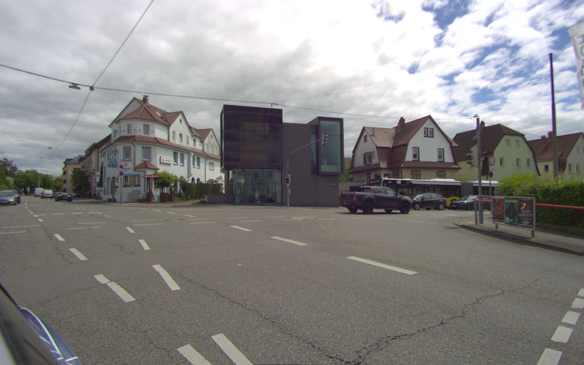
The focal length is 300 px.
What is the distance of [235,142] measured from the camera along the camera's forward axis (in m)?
30.3

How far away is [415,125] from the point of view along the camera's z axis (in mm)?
38585

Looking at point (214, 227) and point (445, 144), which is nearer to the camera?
point (214, 227)

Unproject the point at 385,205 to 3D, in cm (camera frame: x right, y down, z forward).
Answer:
(656, 154, 2023)

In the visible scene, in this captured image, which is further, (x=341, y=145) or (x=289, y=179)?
(x=341, y=145)

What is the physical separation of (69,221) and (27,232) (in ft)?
10.8

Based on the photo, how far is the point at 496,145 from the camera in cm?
4073

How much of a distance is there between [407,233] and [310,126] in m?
24.0

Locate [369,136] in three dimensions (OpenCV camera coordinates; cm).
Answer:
(1078, -577, 3981)

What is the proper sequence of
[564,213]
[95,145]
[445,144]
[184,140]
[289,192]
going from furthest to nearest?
[95,145]
[184,140]
[445,144]
[289,192]
[564,213]

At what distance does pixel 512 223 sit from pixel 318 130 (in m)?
25.1

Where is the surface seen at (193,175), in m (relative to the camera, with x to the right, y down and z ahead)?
(-14.80, -0.98, 47.66)

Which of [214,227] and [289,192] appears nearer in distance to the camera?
[214,227]

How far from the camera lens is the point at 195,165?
4833 cm

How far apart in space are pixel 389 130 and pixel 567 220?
34311 mm

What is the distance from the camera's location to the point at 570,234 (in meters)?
9.00

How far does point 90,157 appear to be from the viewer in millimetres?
68667

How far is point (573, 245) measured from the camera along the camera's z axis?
776 centimetres

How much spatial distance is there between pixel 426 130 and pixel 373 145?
21.5 ft

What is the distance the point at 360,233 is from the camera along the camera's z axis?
1068 centimetres

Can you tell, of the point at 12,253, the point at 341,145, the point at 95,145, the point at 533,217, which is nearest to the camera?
the point at 12,253

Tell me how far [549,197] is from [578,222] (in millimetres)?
1061

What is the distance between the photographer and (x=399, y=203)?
68.8 ft
